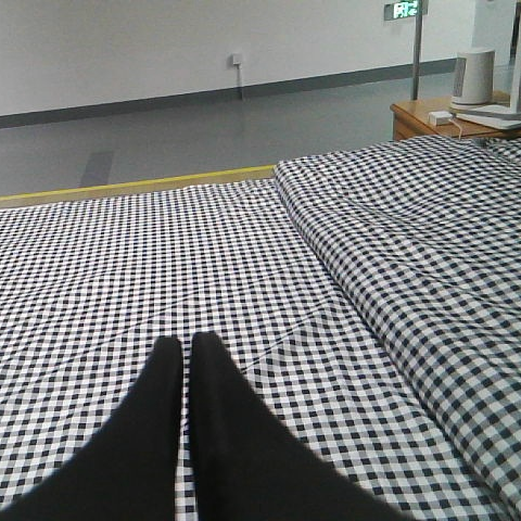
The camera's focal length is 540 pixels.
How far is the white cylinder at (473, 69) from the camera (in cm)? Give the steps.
Actual span ≈ 18.1 cm
Edge pixels: (471, 104), (475, 48)
Span in the image = √((475 - 471)² + (104 - 48)²) = 56 px
Depth = focal length × actual span / span in the image = 540 × 18.1 / 56 = 174.5 cm
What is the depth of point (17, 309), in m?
1.018
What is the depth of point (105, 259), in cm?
116.4
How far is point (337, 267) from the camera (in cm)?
95.9
